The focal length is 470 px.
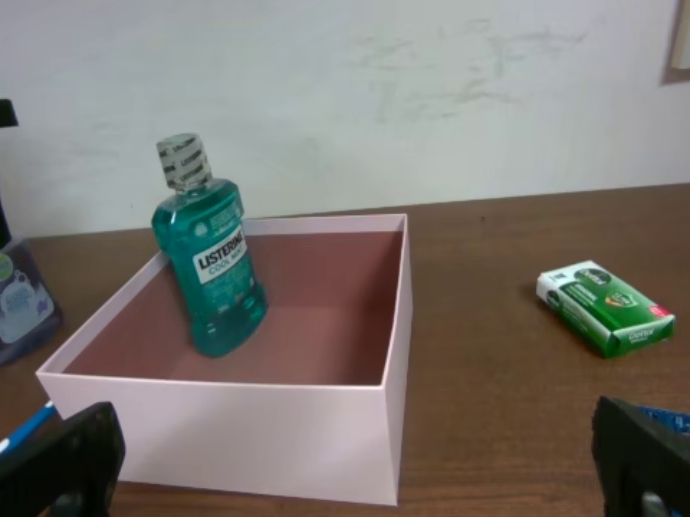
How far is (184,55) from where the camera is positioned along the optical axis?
0.555 metres

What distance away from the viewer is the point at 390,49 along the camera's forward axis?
53.6 cm

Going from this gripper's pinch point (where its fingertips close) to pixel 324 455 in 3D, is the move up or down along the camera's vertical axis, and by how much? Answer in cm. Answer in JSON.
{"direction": "down", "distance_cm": 6.8}

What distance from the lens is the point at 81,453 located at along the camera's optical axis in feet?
0.276

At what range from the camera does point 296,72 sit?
0.557 meters

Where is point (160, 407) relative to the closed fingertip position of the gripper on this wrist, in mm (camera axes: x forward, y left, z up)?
(148, 96, -43)

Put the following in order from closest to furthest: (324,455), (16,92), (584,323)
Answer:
1. (324,455)
2. (584,323)
3. (16,92)

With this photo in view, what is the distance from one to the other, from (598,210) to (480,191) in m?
0.142

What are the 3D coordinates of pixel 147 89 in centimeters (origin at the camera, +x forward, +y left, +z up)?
(58.0, 24.7, 21.1)

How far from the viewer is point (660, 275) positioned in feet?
1.384

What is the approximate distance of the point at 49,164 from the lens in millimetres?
640

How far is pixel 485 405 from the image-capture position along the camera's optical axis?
0.315 metres

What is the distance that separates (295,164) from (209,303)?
298 mm

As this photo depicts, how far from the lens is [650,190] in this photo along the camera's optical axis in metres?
0.586

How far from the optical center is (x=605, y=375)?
0.325 m

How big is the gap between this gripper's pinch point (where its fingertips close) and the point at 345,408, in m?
0.129

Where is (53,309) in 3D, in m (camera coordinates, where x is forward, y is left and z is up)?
(0.459, 0.288, -0.050)

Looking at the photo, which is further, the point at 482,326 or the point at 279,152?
the point at 279,152

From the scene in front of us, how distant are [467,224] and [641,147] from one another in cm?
24.1

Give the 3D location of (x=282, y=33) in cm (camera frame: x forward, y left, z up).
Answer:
(53.6, 7.2, 26.0)

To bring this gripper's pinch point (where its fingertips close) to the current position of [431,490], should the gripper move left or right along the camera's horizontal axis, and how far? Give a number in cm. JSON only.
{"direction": "right", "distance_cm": 5.0}

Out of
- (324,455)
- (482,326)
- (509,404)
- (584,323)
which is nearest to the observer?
(324,455)

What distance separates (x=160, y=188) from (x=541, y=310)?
514mm

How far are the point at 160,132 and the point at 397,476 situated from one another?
524 millimetres

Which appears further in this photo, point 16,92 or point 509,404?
point 16,92

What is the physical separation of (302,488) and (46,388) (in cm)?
15.2

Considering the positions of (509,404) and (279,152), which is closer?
(509,404)
